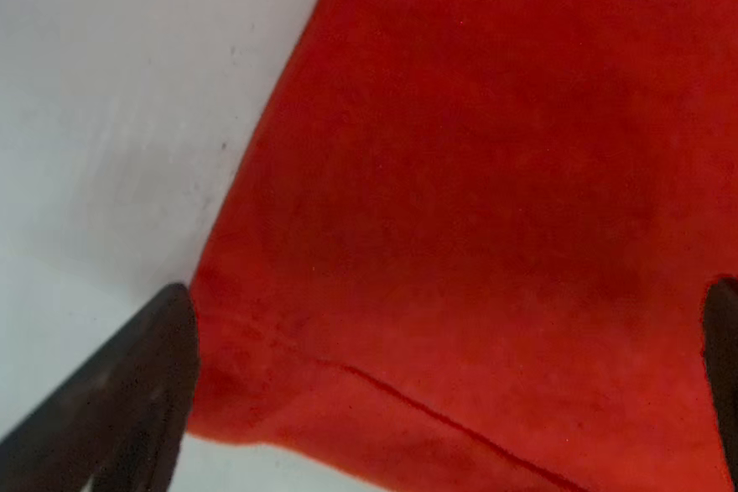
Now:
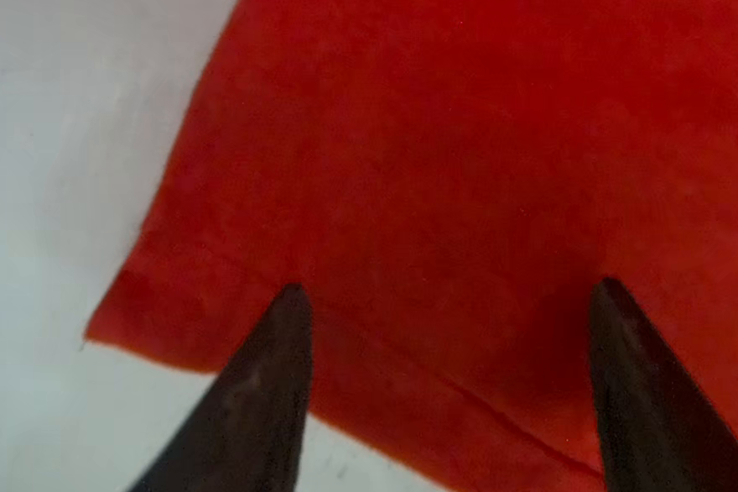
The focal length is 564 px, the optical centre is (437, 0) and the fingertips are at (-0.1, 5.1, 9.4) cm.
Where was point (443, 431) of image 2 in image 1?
[456, 470]
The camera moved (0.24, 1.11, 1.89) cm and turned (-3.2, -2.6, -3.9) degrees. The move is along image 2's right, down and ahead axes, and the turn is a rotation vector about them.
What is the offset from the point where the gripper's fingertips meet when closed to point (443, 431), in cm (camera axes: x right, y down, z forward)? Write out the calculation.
Match in image 1: (456, 470)
Lens distortion: small, but non-square pixels can throw off triangulation
Estimated depth ≈ 10.5 cm
Right of the camera ≈ 0.1 cm
Down from the camera ≈ 7.5 cm
From the fingertips = (right, down, depth) - fingertips = (0.1, 7.5, 10.5) - (-0.1, 5.1, 9.4) = (0.2, 2.4, 1.1) cm
Between the fingers? no
